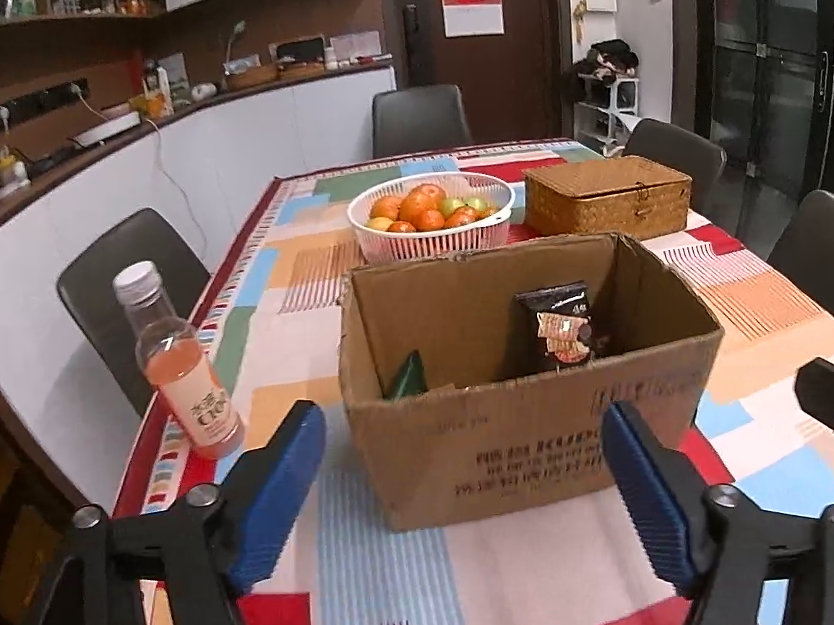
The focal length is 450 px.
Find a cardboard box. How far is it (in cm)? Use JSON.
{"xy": [498, 439], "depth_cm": 24.8}
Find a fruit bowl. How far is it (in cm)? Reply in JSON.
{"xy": [486, 234], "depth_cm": 60.6}
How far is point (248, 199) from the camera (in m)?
1.930
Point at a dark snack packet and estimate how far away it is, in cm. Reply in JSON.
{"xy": [559, 312], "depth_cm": 36.0}
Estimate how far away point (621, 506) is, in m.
0.301
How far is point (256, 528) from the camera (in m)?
0.074
